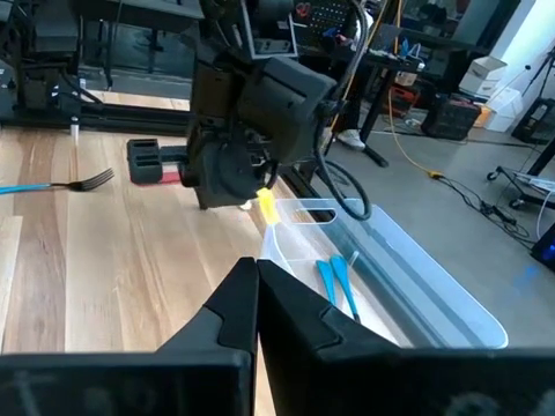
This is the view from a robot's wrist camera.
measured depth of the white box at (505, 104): 477.7 cm
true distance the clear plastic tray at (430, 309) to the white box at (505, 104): 577.1 cm
